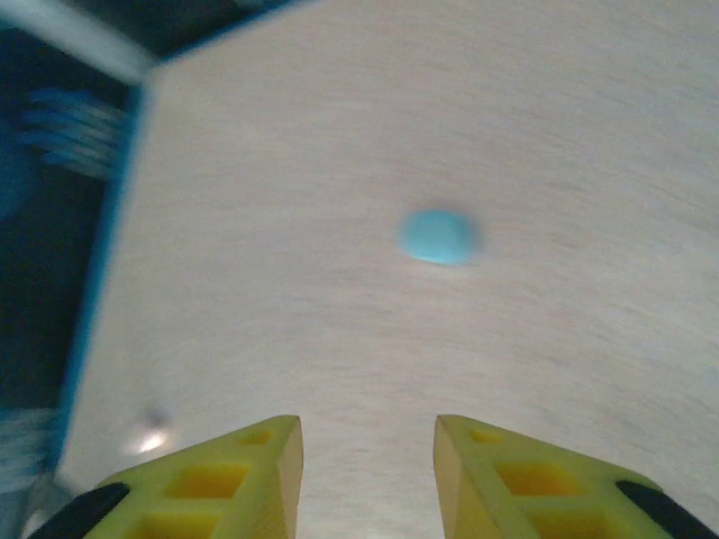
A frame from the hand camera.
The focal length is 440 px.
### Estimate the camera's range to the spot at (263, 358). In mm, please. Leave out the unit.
472

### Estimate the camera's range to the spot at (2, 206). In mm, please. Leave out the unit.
679

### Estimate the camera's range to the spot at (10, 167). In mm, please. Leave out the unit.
685

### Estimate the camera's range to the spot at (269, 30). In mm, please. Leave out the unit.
603

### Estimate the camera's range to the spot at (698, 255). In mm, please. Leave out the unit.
269

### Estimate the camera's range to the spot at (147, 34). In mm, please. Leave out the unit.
752

